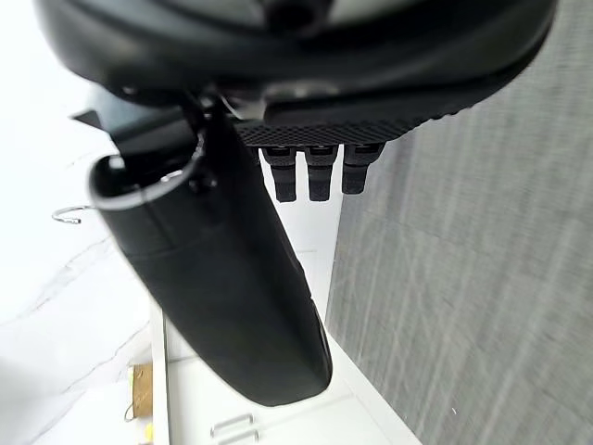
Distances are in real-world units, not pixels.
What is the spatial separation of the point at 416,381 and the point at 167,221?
3.501 feet

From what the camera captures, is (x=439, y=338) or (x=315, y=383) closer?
(x=315, y=383)

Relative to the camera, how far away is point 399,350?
3.145 ft

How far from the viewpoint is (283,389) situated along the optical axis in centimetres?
7.2

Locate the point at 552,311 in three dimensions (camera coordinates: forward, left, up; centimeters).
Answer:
(57.7, -52.4, -17.7)

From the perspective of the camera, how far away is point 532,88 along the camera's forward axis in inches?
23.25

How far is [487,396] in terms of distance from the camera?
0.704m

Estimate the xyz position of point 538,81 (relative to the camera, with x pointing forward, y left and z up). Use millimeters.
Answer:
(578, -499, 308)

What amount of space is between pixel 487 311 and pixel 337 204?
0.671 metres

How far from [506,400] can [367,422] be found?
0.435 meters

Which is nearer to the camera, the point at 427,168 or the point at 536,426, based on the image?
the point at 536,426

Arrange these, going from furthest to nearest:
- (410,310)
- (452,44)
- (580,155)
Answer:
1. (410,310)
2. (580,155)
3. (452,44)

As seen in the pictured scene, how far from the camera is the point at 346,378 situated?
3.505 feet

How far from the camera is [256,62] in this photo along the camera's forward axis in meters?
0.044

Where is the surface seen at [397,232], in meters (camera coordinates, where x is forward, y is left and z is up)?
(0.946, -0.326, -0.018)

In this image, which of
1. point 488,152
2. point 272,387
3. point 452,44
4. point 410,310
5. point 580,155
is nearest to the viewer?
point 452,44

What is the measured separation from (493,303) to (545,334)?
115 millimetres

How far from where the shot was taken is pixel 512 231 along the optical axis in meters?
0.640

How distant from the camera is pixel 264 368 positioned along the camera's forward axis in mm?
66

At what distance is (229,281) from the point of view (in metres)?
0.053

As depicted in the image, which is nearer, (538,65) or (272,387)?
(272,387)

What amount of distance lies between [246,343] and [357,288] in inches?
44.82

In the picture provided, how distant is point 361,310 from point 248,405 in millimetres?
531
